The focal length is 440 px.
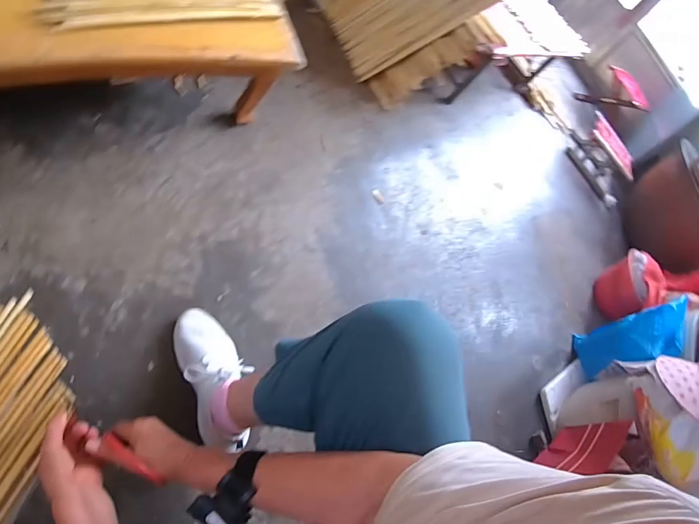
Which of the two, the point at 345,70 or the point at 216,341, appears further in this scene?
the point at 345,70

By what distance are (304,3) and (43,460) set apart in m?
1.382

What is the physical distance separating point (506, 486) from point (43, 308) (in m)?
0.743

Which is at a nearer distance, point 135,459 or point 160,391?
point 135,459

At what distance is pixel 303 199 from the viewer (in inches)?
37.76

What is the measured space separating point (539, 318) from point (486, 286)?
0.245m

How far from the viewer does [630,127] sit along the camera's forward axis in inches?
82.34

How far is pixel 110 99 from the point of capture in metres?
0.815

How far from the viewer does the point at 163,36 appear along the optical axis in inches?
24.61

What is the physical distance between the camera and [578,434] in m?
0.886

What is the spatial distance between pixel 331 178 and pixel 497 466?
820mm

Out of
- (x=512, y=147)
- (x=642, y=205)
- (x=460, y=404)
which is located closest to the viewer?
(x=460, y=404)

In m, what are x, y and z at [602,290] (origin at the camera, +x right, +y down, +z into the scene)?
(0.968, 0.130, 1.455)

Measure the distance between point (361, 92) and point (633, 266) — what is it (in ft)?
3.546

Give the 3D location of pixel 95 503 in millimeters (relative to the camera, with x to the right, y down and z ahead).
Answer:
(-233, 247, 325)

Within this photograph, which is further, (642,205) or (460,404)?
(642,205)

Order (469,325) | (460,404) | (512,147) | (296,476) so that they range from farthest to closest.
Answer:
(512,147) > (469,325) > (460,404) > (296,476)

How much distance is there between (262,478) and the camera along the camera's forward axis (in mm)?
372

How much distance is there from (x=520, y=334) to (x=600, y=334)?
0.917 ft

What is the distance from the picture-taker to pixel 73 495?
0.315 metres

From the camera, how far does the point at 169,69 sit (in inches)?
26.22

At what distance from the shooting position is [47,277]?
641 millimetres

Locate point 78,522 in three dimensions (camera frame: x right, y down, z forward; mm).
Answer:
(-239, 258, 297)
